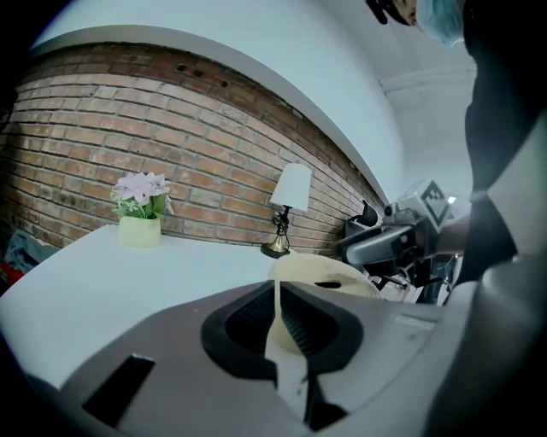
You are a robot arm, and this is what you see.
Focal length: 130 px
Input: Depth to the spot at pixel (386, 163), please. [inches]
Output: 42.6 in
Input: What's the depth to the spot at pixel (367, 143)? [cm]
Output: 74.8 cm
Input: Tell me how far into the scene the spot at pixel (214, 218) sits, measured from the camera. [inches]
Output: 18.6 in
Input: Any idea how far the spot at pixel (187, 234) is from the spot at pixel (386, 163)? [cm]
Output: 180.1 cm
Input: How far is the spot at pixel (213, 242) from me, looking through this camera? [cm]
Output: 47.8 cm
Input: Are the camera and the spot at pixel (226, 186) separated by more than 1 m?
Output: No
